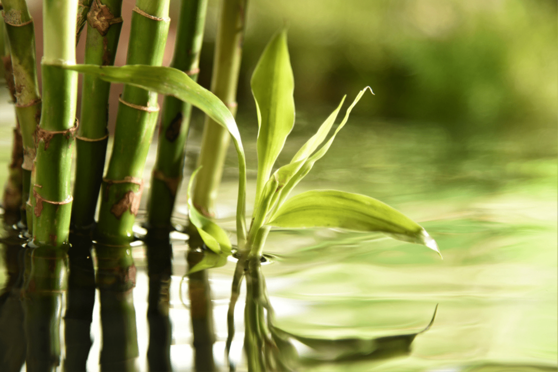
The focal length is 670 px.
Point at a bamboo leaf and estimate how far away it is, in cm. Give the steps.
Position in the image: (186, 94)
Endpoints: (76, 64), (245, 171)
Apparent size = √((245 - 76)² + (171 - 64)²) = 200 px
Physical size ≈ 6.8 cm
Depth = focal length × physical size / apparent size = 670 × 6.8 / 200 = 22.8 cm
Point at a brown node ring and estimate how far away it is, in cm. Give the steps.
Position in the image: (52, 133)
Endpoints: (35, 138), (77, 129)
Apparent size = √((77 - 35)² + (138 - 129)²) = 43 px
Physical size ≈ 1.5 cm
Depth = focal length × physical size / apparent size = 670 × 1.5 / 43 = 23.4 cm
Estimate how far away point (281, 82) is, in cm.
25.1
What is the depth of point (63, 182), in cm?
24.9
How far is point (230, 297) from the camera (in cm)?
24.4
